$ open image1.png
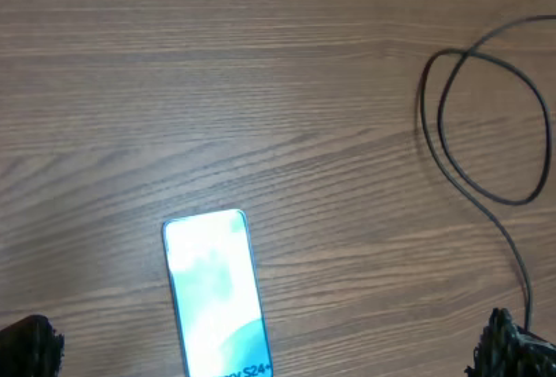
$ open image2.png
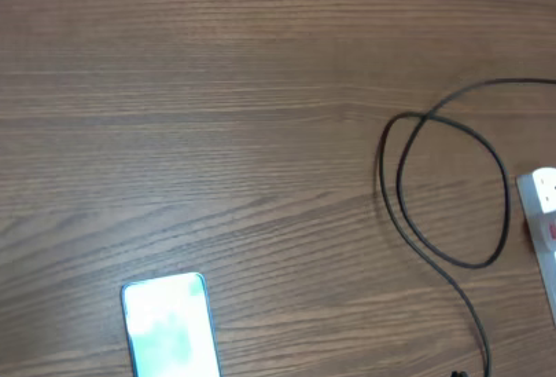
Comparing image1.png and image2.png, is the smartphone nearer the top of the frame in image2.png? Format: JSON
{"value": "no"}
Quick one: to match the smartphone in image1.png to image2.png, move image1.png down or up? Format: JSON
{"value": "down"}
